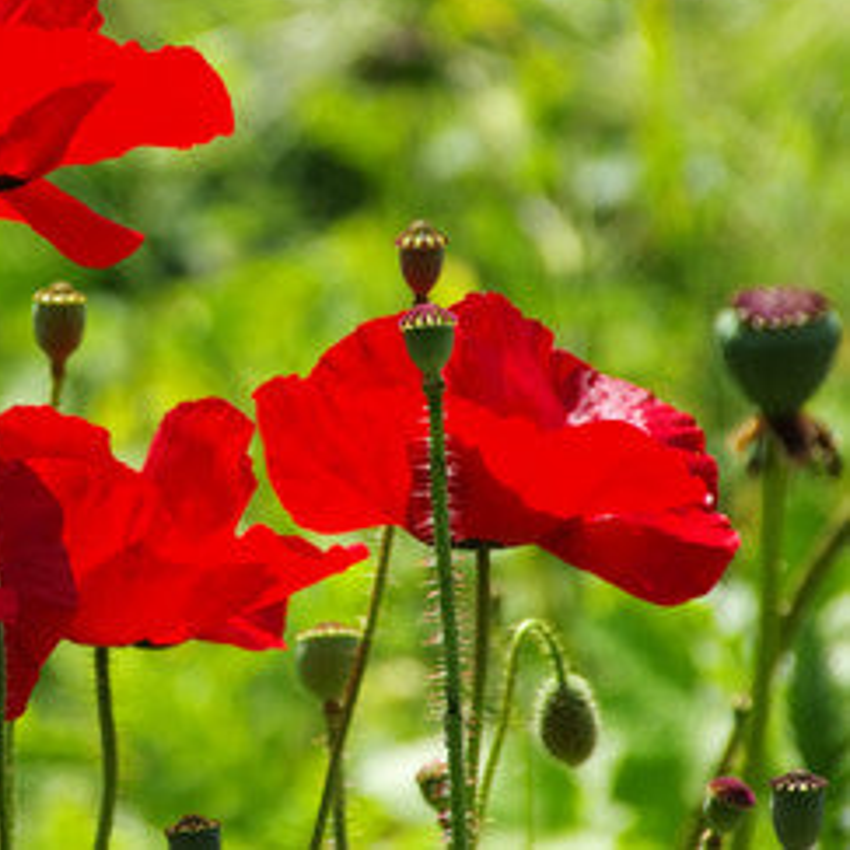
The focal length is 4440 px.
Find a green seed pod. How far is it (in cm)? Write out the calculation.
Position in the image: (778, 344)
Edges: (774, 288), (785, 418)
Span in the image = sqrt((785 - 774)^2 + (418 - 288)^2) = 130 px
True span ≈ 2.0 cm
Distance from the camera = focal length * true span / span in the image = 4440 * 2.0 / 130 = 68.3 cm
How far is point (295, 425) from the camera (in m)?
0.647
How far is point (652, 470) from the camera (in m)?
0.638
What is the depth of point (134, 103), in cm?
65.2
